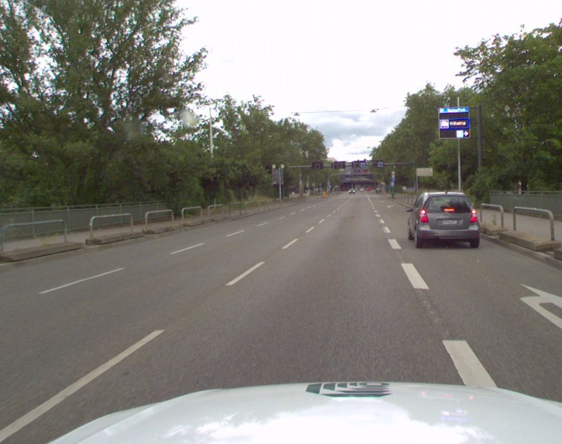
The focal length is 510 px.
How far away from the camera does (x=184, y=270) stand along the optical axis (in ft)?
36.4

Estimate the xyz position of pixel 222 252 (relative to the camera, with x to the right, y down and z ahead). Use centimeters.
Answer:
(-150, 81, 1425)

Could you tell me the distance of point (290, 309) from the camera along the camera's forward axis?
22.7 feet

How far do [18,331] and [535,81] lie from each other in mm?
30287

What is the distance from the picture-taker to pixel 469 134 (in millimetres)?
37633

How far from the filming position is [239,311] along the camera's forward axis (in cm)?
689

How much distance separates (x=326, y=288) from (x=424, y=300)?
1811 millimetres

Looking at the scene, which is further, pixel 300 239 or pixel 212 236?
pixel 212 236

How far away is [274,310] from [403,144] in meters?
66.2

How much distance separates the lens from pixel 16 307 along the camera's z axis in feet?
26.7

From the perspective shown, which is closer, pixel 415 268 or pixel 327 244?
pixel 415 268

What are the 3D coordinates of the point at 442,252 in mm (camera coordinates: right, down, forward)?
(4155, 766, 12636)

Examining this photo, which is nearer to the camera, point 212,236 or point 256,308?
point 256,308

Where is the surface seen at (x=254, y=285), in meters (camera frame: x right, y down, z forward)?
(-0.39, 1.04, 8.69)

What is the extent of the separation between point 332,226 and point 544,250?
12.1m

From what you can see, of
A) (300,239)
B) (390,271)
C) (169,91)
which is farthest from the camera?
(169,91)

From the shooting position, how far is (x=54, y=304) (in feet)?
26.7

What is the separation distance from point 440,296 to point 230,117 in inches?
2530

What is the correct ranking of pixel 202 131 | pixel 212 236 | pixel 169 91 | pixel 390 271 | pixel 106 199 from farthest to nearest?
pixel 202 131, pixel 106 199, pixel 169 91, pixel 212 236, pixel 390 271

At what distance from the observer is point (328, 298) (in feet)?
24.5

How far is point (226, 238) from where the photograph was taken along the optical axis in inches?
774

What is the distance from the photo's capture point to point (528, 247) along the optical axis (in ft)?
38.9

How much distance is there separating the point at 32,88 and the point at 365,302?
2540 centimetres
